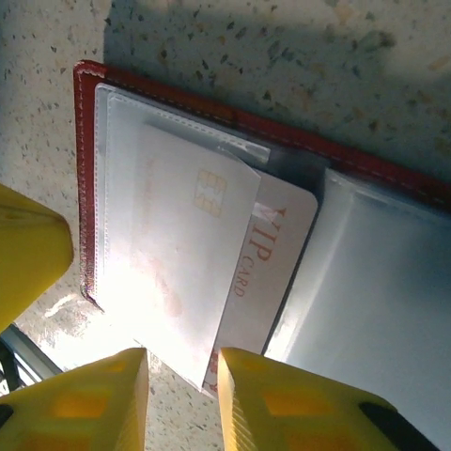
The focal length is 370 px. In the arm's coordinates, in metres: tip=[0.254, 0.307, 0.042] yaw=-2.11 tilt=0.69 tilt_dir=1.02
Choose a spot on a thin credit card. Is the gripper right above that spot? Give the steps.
Thin credit card: at (185, 244)
Where the gripper would land: (232, 318)
Gap right in the picture: about -0.018 m
Gap up in the picture: about 0.020 m
Picture right, in the arm's axes = (cos(yaw), sin(yaw)) = (cos(-2.11), sin(-2.11)) = (-0.513, -0.858)
Picture up, in the arm's axes = (-sin(yaw), cos(yaw)) = (0.858, -0.513)
Move = gap right * picture right + gap up * picture up = -0.018 * (-0.513, -0.858) + 0.020 * (0.858, -0.513) = (0.026, 0.005) m
Target = tip + move = (0.254, 0.307) + (0.026, 0.005) = (0.280, 0.312) m
Distance to move = sqrt(0.026^2 + 0.005^2) = 0.026 m
Lined up (within 0.02 m)? 0.026 >= 0.02, so no
